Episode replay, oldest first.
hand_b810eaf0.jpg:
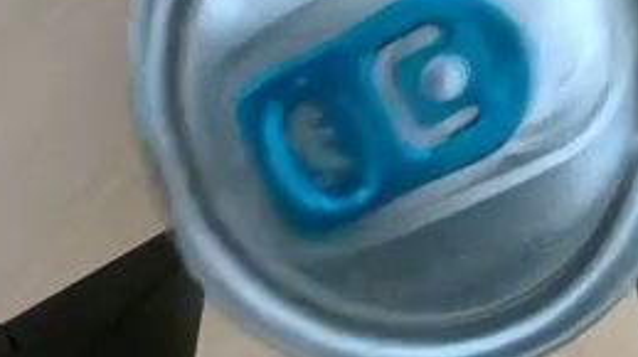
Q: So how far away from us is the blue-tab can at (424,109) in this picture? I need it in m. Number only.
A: 0.076
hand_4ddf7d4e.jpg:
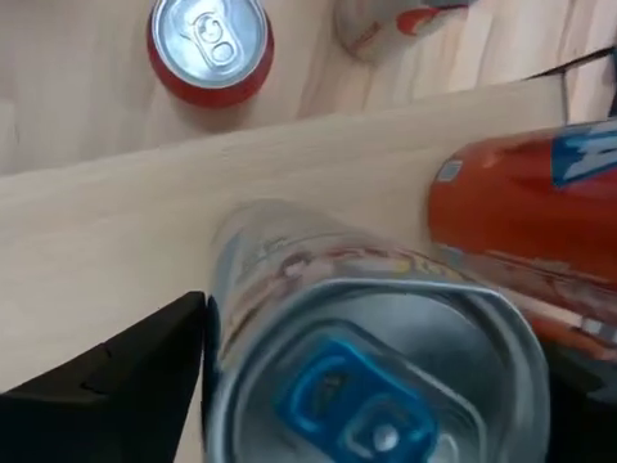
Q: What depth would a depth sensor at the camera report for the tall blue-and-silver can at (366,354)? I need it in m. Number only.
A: 0.061
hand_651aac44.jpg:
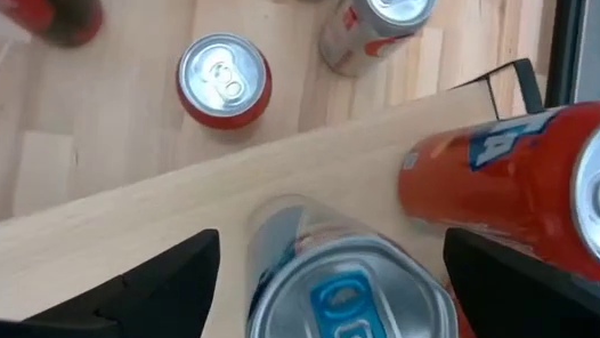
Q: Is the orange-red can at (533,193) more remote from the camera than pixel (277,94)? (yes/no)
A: no
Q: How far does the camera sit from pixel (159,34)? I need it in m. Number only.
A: 0.350
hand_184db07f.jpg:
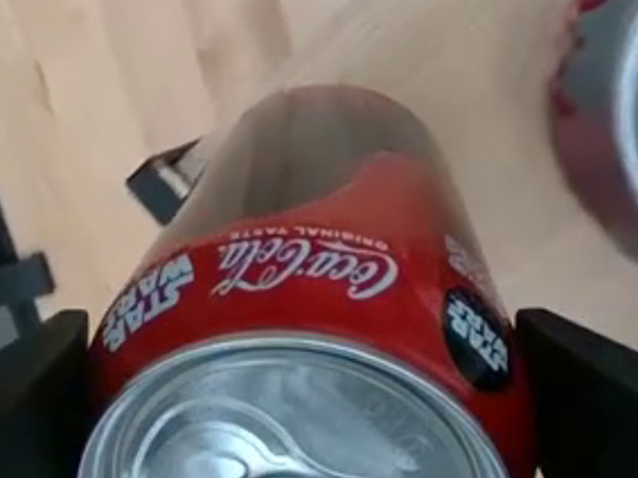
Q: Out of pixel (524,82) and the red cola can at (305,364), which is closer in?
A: red cola can at (305,364)
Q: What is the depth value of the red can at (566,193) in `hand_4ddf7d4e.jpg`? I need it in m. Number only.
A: 0.121
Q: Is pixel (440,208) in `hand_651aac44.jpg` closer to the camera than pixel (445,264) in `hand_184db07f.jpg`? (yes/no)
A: no
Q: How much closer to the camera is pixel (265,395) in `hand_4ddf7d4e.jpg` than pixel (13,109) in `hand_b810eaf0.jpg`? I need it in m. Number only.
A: 0.130
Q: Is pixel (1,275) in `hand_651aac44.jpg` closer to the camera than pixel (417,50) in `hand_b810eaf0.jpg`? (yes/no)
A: no
